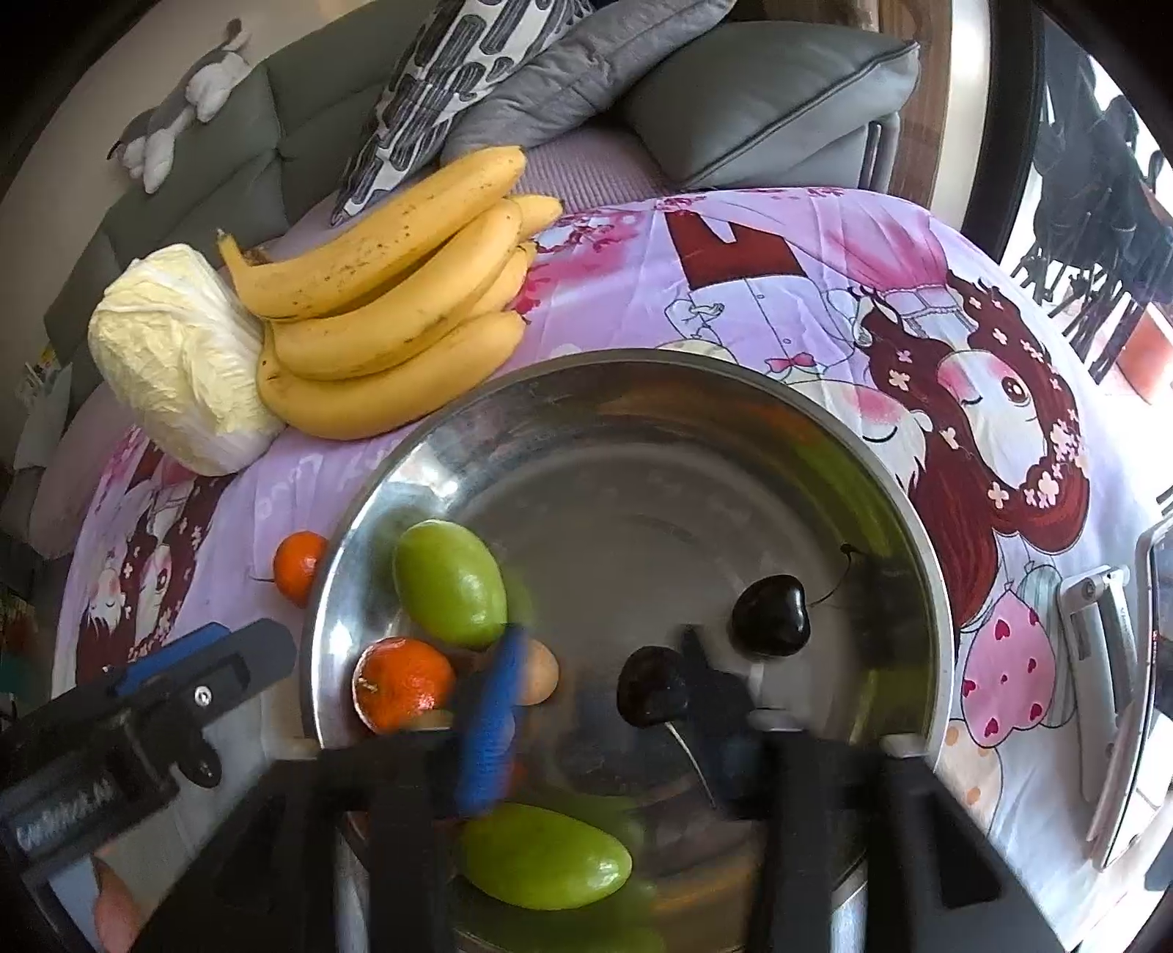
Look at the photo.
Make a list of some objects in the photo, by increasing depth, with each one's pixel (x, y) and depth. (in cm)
1. green oval fruit: [525, 856], 10.4 cm
2. dark cherry: [652, 690], 13.4 cm
3. dark cherry: [770, 619], 13.7 cm
4. small orange tomato: [395, 680], 13.7 cm
5. brown egg: [541, 676], 14.3 cm
6. green oval fruit: [446, 578], 15.0 cm
7. small orange tomato: [297, 559], 17.4 cm
8. yellow banana bunch: [328, 278], 17.9 cm
9. stainless steel bowl: [628, 498], 18.7 cm
10. yellow banana bunch: [386, 332], 19.8 cm
11. yellow banana bunch: [381, 402], 22.2 cm

